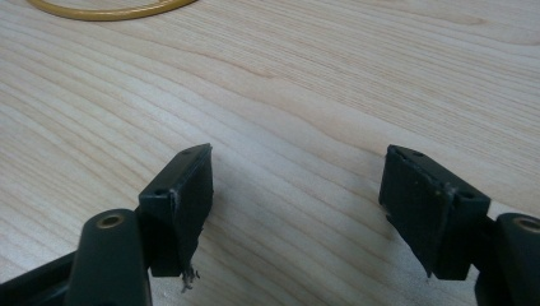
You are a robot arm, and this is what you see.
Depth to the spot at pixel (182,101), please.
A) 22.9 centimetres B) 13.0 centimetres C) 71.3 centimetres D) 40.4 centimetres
B

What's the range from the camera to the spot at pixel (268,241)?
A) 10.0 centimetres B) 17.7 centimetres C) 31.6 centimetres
A

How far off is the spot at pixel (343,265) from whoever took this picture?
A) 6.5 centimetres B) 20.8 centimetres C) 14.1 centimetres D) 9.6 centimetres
D

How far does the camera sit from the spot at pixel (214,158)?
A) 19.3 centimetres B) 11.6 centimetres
B

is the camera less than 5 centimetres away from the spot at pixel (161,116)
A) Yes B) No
B

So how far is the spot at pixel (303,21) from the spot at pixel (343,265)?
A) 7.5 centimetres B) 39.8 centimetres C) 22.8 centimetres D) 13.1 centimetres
D

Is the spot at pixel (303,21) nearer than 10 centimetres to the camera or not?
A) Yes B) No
B

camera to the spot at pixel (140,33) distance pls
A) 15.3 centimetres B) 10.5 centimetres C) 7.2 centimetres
A

